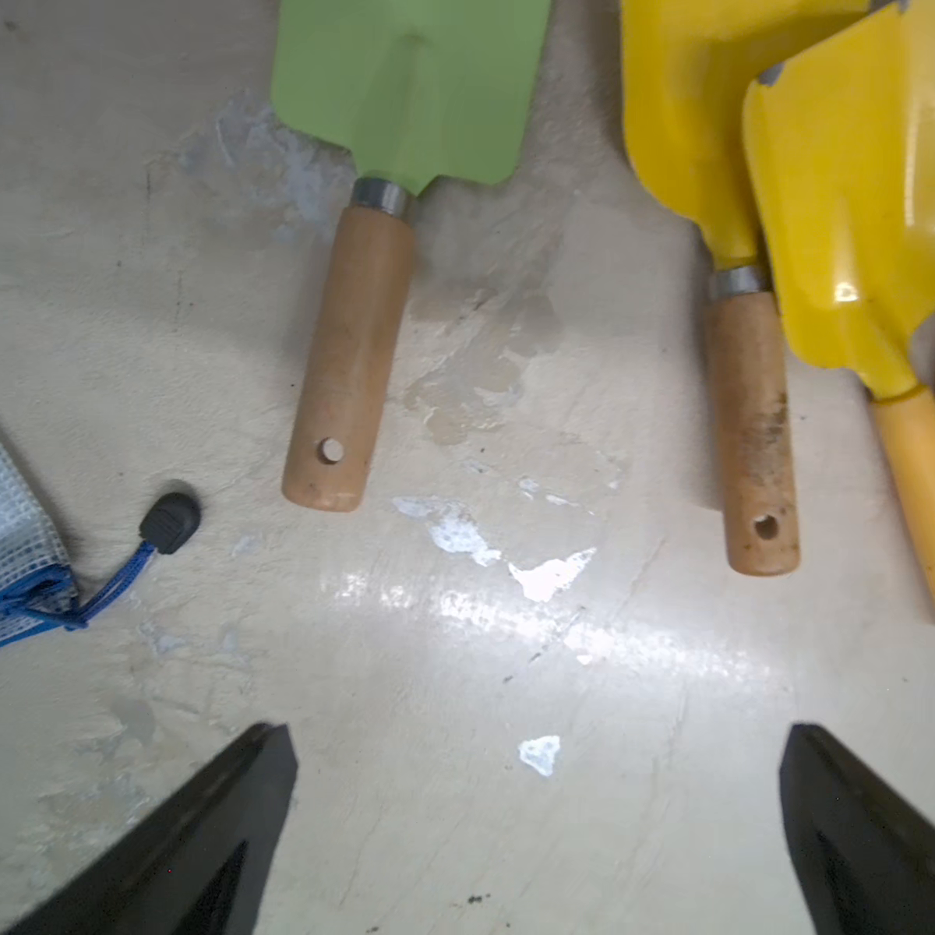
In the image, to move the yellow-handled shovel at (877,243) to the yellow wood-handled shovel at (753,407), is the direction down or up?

down

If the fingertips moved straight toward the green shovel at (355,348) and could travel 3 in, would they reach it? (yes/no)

no

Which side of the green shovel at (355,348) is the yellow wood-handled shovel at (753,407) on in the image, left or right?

right

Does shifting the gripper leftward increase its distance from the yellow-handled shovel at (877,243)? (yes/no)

yes

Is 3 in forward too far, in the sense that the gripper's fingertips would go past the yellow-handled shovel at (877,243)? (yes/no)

no

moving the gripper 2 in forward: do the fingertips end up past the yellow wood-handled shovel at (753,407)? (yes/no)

no

